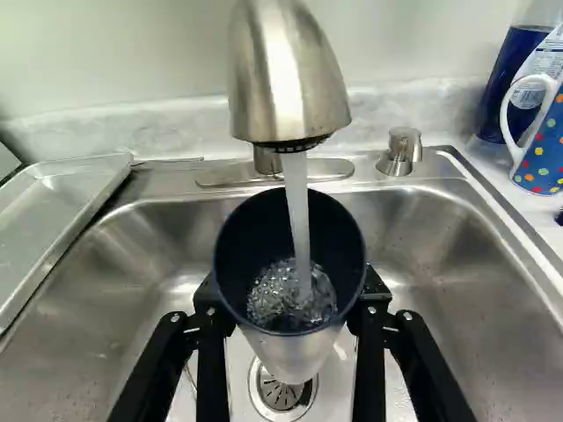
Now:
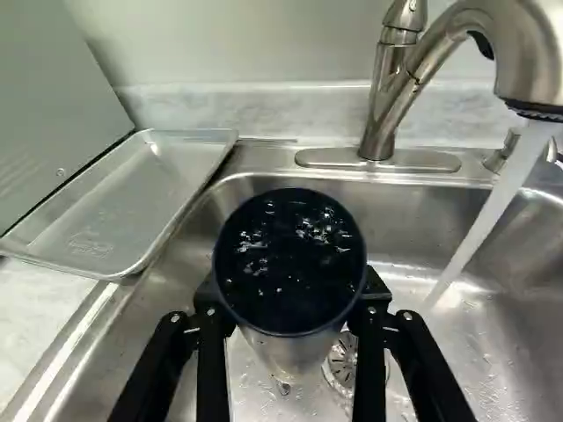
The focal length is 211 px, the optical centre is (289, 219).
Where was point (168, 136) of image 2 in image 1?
[60, 168]
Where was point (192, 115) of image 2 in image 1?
[83, 142]
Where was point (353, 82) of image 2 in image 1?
hidden
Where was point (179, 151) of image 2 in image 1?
[73, 183]
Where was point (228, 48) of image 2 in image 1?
[105, 70]
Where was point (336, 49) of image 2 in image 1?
[219, 64]
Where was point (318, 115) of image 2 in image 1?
[217, 131]
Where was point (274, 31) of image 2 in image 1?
[148, 49]
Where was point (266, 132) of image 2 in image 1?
[170, 152]
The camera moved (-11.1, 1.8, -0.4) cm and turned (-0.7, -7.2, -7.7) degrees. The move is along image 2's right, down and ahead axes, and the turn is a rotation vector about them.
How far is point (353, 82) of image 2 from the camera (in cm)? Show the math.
Same point in image 1: hidden, so can't triangulate
Estimated depth ≈ 35.6 cm
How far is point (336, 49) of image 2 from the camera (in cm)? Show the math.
Same point in image 1: (219, 64)
Lens distortion: small
With the camera's turn undone = (219, 64) rotated by (0.7, 7.2, 7.7) degrees = (268, 58)
Shift in x = 268 - 336 = -68 px
Pixels from centre = 268 - 289 = -21 px
Depth = (focal length · move right - pixels from centre · move ahead) / shift = (211 · (-11.1) - (-21) · (-0.4)) / (-68) = (-2342.1 - 8.4) / (-68) = -2350.5 / (-68) = 34.6 cm
